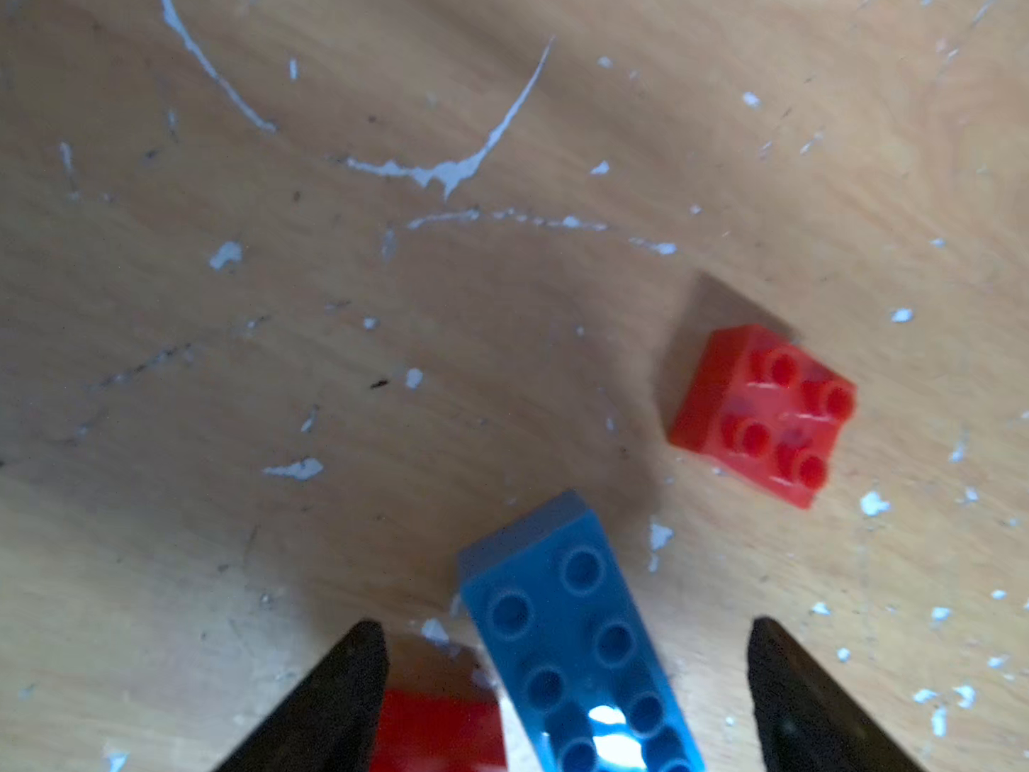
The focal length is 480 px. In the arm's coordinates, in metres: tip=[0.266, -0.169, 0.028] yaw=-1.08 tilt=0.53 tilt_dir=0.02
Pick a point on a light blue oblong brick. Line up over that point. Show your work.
Light blue oblong brick: at (576, 650)
Going straight down, the gripper lands at: (553, 639)
Gap right in the image ≈ 0.004 m
Gap up in the image ≈ -0.003 m
Image right, in the arm's axes = (cos(yaw), sin(yaw)) = (cos(-1.08), sin(-1.08)) = (0.471, -0.882)
Image up, in the arm's axes = (-sin(yaw), cos(yaw)) = (0.882, 0.471)
Move = gap right × image right + gap up × image up = 0.004 × (0.471, -0.882) + (-0.003) × (0.882, 0.471) = (-0.001, -0.005) m
Goal = tip + move = (0.266, -0.169) + (-0.001, -0.005) = (0.265, -0.174) m
Distance to move = √((-0.001)² + (-0.005)²) = 0.005 m
Lined up already (within 0.02 m)? 0.005 < 0.02, so yes
